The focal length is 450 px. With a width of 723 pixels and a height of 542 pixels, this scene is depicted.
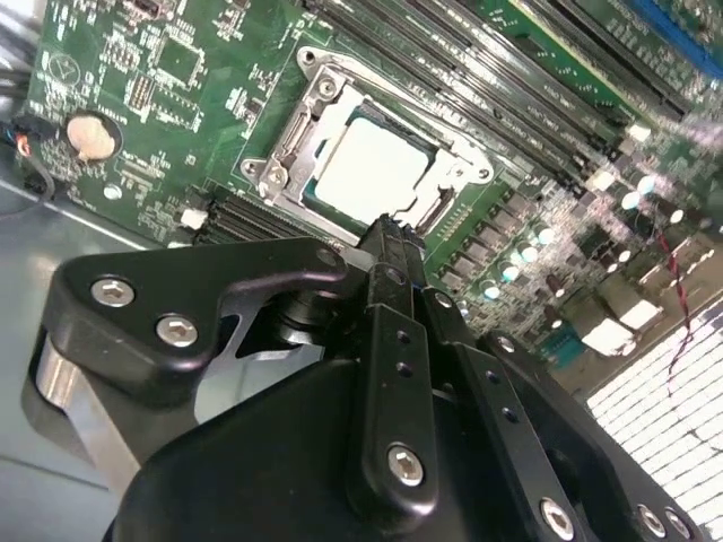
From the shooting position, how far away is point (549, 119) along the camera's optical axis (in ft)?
0.641

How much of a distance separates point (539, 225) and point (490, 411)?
0.164 metres

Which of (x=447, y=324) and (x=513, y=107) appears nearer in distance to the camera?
(x=447, y=324)

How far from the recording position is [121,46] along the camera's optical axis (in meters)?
0.181

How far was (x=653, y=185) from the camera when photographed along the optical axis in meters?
0.212

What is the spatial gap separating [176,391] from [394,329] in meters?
0.043

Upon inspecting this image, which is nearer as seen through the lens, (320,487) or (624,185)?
(320,487)

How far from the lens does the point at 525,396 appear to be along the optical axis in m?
0.104

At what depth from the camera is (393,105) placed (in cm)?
19.2

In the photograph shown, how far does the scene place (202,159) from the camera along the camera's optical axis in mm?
207

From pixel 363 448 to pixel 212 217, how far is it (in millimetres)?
173

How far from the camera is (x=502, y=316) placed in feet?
0.844

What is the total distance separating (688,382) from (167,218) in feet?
0.843

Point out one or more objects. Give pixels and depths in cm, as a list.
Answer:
- cpu cover (324, 93): 18.4 cm

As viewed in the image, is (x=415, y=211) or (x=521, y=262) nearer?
(x=415, y=211)

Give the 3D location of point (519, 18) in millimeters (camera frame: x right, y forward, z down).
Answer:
(55, 152, -86)

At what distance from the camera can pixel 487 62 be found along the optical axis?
182 millimetres

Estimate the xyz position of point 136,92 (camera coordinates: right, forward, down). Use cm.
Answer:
(-9.5, 19.0, -7.6)
